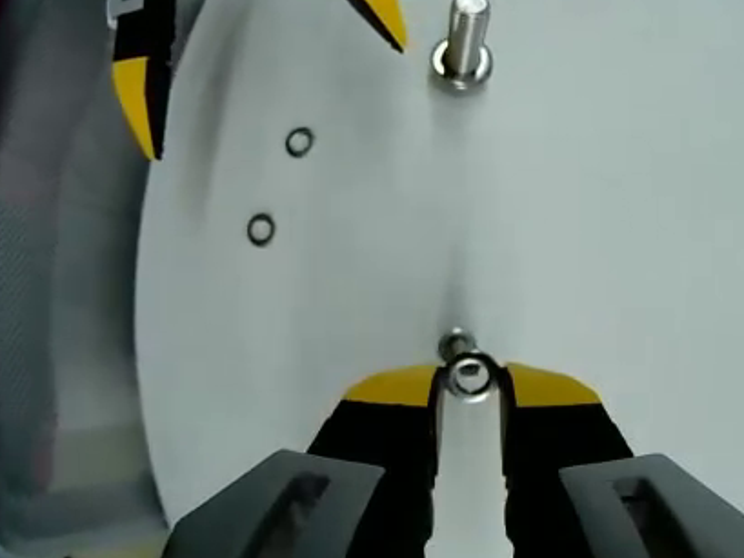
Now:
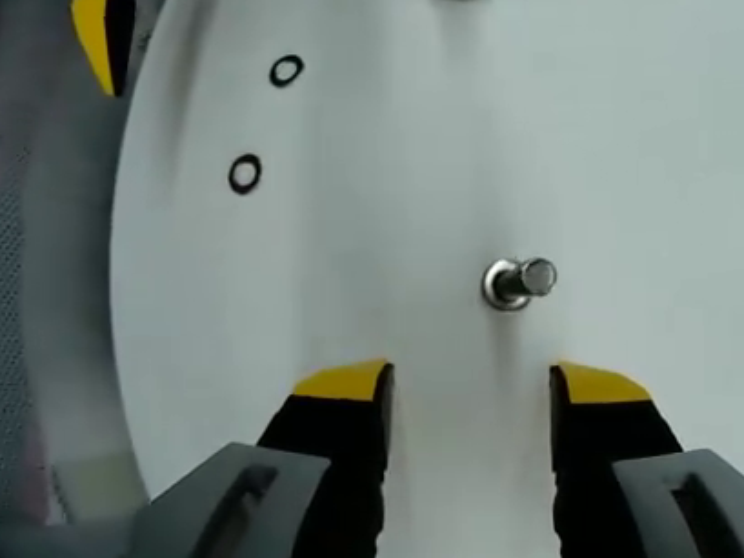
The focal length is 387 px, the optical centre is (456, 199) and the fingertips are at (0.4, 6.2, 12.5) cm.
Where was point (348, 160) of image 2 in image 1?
[347, 235]
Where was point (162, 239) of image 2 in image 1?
[185, 271]
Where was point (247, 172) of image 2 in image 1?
[263, 228]
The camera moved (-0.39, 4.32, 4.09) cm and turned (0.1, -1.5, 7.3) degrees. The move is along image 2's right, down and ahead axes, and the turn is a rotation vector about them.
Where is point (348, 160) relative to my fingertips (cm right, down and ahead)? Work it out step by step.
In image 1: (347, 235)
Lens distortion: small
Corrected for the turn = (347, 235) rotated by (-0.1, 1.5, -7.3) degrees = (363, 248)
Disparity in y = 248 - 160 = 88 px
Pixels from centre = 248 - 199 = 49 px
Depth = (focal length * move down - pixels from centre * move ahead) / disparity = (387 * 4.32 - 49 * 4.09) / 88 = (1671.84 - 200.41) / 88 = 1471.43 / 88 = 16.7 cm
Right of the camera = (x - centre x) * depth / focal length = (348 - 456) * 16.7 / 387 = -4.7 cm
Down from the camera = (y - centre y) * depth / focal length = (160 - 199) * 16.7 / 387 = -1.7 cm
From the fingertips = (right, down, depth) - fingertips = (-4.7, -1.7, 16.7) - (0.4, 6.2, 12.5) = (-5.1, -7.9, 4.2) cm
Is that point where the fingertips would close? no
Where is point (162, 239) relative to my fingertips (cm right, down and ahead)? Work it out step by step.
In image 1: (185, 271)
Lens distortion: too large to triangulate
Depth: about 14.9 cm
Right of the camera: about -14.4 cm
Down from the camera: about 1.9 cm
From the fingertips = (right, down, depth) - fingertips = (-14.4, 1.9, 14.9) - (0.4, 6.2, 12.5) = (-14.8, -4.3, 2.4) cm
Is that point where the fingertips would close? no
